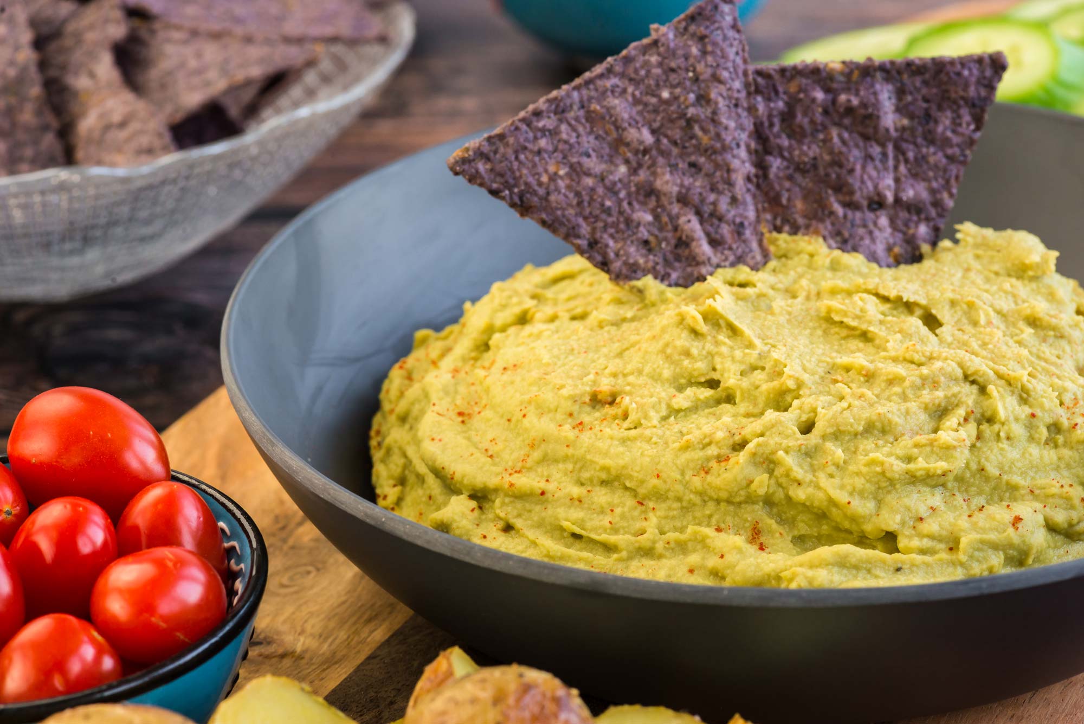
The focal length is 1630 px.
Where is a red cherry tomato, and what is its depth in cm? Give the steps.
Pixel: (84, 449)
Opposite edges: (8, 437), (168, 463)
Size in the image = √((168 - 8)² + (463 - 437)²) = 162 px
Real size ≈ 3.3 cm
Distance from the camera = focal length × real size / size in the image = 1630 × 3.3 / 162 = 33.2 cm
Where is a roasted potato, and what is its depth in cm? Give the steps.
Pixel: (442, 672)
Opposite edges: (406, 705), (466, 655)
Size in the image = √((466 - 406)² + (705 - 655)²) = 78 px
Real size ≈ 1.3 cm
Distance from the camera = focal length × real size / size in the image = 1630 × 1.3 / 78 = 27.2 cm
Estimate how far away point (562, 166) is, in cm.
37.3
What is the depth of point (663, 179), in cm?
38.4
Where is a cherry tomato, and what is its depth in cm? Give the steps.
Pixel: (157, 603)
Opposite edges: (91, 619), (224, 587)
Size in the image = √((224 - 91)² + (619 - 587)²) = 137 px
Real size ≈ 2.5 cm
Distance from the camera = focal length × real size / size in the image = 1630 × 2.5 / 137 = 29.7 cm
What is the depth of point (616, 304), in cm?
38.6
